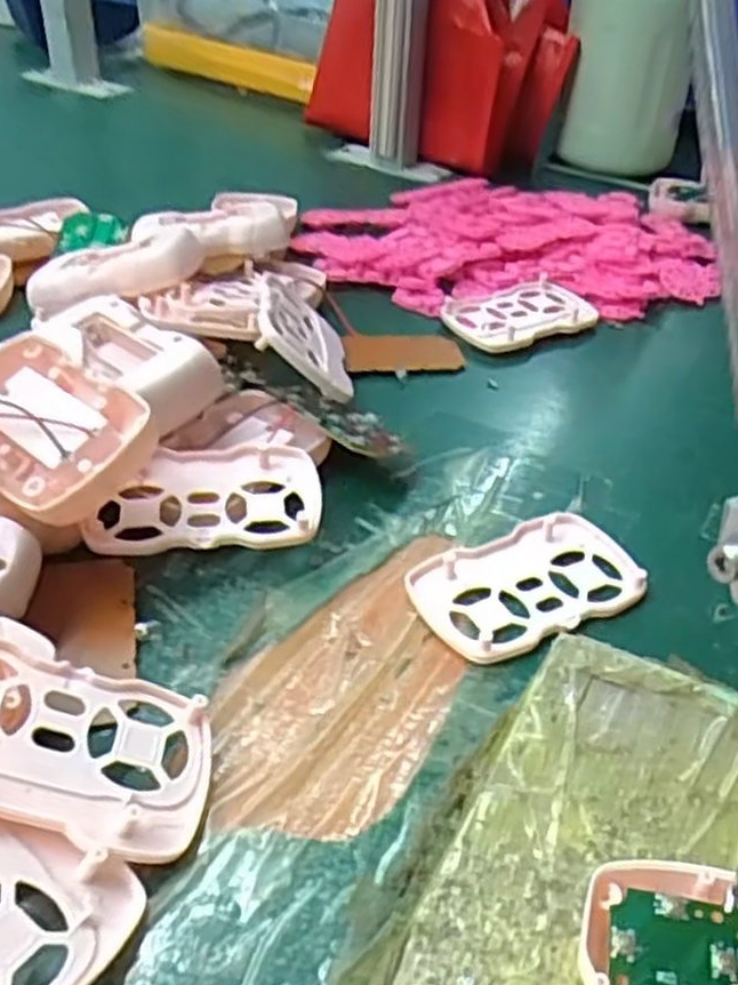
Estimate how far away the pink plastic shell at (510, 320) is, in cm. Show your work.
Opposite edges: (452, 332), (587, 300)
Real size ≈ 8.1 cm
Size in pixels = √((587 - 452)² + (332 - 300)²) = 139 px
Focal length ≈ 910 px
Depth = focal length · real size / size in pixels = 910 · 8.1 / 139 = 53.0 cm
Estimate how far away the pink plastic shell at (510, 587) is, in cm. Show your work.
Opposite edges: (427, 627), (619, 545)
Real size ≈ 8.0 cm
Size in pixels = √((619 - 427)² + (627 - 545)²) = 209 px
Depth = focal length · real size / size in pixels = 910 · 8.0 / 209 = 34.8 cm
